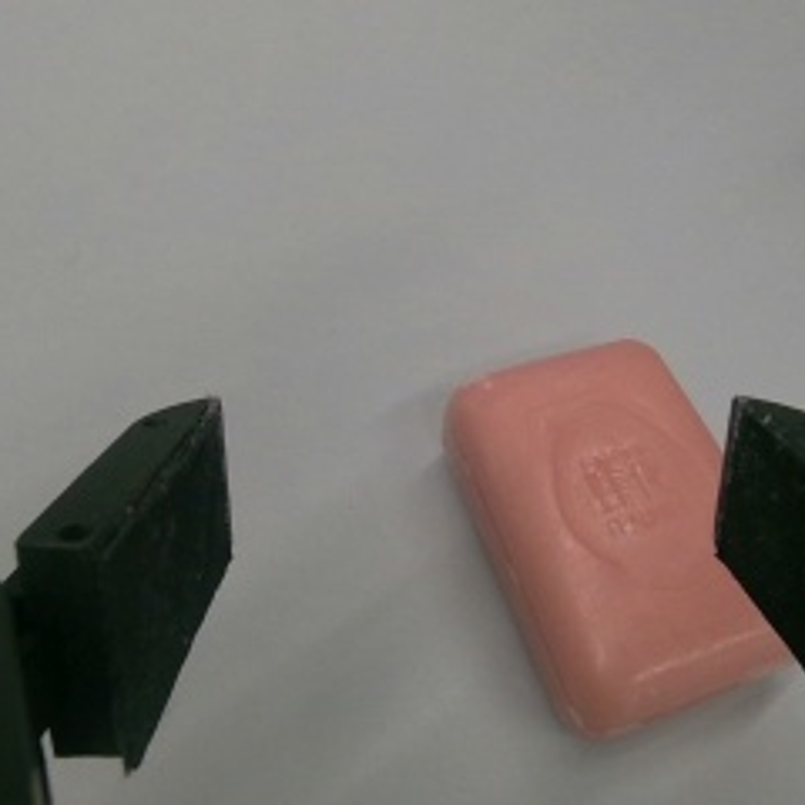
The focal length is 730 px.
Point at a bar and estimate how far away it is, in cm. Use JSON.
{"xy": [615, 528], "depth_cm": 14.4}
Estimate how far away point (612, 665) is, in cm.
13.1
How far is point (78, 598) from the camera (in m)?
0.07
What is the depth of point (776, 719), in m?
0.15
